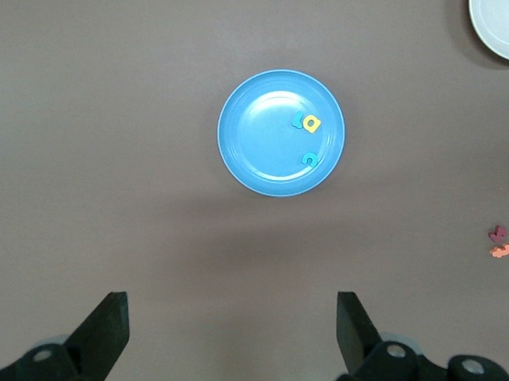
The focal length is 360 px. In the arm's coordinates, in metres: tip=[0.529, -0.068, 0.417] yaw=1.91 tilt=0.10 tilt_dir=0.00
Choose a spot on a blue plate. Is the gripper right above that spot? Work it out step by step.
Blue plate: at (281, 134)
Spot straight below the gripper: (258, 157)
Error right in the image ≈ 0.037 m
Error up in the image ≈ 0.036 m
Image right, in the arm's axes = (cos(yaw), sin(yaw)) = (cos(1.91), sin(1.91)) = (-0.333, 0.943)
Image up, in the arm's axes = (-sin(yaw), cos(yaw)) = (-0.943, -0.333)
Move = error right × image right + error up × image up = 0.037 × (-0.333, 0.943) + 0.036 × (-0.943, -0.333) = (-0.046, 0.023) m
Goal = tip + move = (0.529, -0.068) + (-0.046, 0.023) = (0.483, -0.045) m
Length of the move = √((-0.046)² + 0.023²) = 0.051 m
Lined up (within 0.02 m)? 0.051 ≥ 0.02, so no
